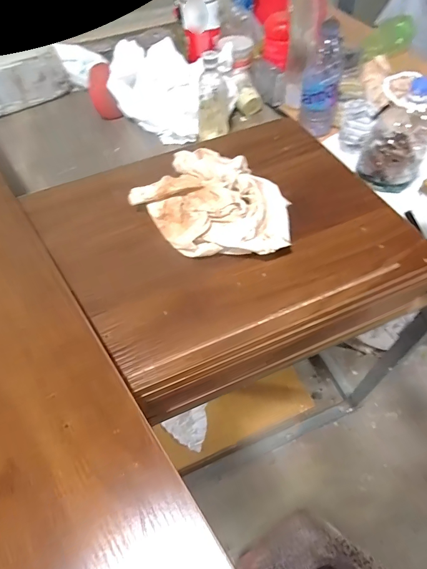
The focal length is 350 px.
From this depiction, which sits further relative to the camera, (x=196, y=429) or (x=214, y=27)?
(x=196, y=429)

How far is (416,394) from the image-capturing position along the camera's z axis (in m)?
1.22

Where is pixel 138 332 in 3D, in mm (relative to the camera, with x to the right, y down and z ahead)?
(-80, 52, 375)

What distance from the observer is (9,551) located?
0.838 ft

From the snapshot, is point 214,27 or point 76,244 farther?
point 214,27

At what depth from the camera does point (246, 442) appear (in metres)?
1.19

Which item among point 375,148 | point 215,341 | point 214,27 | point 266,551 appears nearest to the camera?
point 215,341

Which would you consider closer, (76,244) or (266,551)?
(76,244)

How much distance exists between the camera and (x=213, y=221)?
1.363ft

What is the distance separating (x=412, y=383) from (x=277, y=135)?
1.06m

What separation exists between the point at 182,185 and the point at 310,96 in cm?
40.1

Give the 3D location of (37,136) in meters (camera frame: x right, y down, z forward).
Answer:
(-0.399, -0.337, 0.798)

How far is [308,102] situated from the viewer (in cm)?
66.5

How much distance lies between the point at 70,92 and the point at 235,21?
44.5 cm

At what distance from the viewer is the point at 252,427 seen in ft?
3.99

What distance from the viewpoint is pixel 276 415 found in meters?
1.22

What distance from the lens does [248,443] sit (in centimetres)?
118.5

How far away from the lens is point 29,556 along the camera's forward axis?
25.3 centimetres

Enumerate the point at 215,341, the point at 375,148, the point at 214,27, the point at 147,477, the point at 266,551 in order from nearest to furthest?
the point at 147,477 → the point at 215,341 → the point at 375,148 → the point at 266,551 → the point at 214,27

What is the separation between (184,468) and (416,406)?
81.1 centimetres

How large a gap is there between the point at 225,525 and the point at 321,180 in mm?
1053

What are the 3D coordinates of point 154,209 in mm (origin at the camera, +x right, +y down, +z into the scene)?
(-74, -95, 442)

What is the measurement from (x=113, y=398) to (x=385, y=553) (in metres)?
1.15
